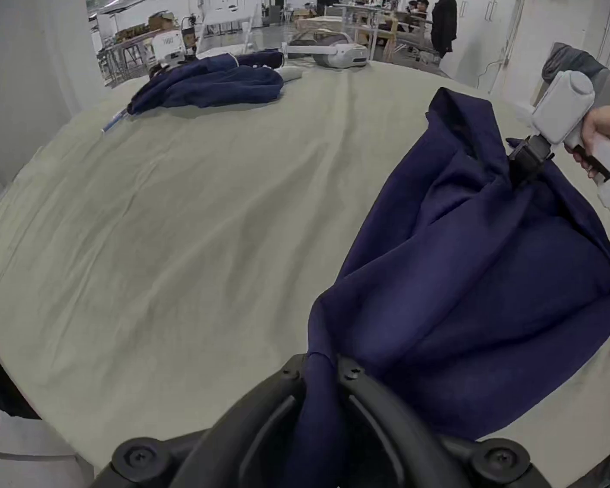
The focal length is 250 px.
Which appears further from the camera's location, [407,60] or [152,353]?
[407,60]

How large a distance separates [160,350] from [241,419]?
134mm

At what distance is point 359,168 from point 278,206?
11.2 cm

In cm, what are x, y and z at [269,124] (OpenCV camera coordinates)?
(-5.6, -18.3, 34.9)

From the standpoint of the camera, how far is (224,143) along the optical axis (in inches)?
12.60

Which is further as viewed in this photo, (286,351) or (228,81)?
(228,81)

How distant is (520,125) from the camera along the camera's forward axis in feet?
1.58

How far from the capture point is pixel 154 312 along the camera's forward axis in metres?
0.17

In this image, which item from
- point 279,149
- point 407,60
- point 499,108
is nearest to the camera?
point 279,149

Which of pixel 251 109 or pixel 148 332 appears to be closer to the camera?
pixel 148 332

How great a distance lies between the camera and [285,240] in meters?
0.22

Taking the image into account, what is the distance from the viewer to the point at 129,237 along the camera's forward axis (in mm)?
223

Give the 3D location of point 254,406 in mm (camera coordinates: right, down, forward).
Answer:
(-18, 54, 70)

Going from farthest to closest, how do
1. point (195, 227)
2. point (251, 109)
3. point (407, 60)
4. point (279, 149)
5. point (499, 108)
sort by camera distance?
point (407, 60), point (499, 108), point (251, 109), point (279, 149), point (195, 227)

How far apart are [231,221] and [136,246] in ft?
0.35

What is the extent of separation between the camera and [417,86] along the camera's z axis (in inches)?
21.16

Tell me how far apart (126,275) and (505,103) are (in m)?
1.18

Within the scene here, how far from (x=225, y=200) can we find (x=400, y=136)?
0.885ft

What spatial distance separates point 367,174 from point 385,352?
20.8 centimetres

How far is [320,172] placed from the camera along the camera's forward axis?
0.27 meters

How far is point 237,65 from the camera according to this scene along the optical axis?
47.0cm

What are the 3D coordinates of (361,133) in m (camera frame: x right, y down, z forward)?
(0.081, -0.163, 0.332)

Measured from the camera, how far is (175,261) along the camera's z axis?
20.5cm
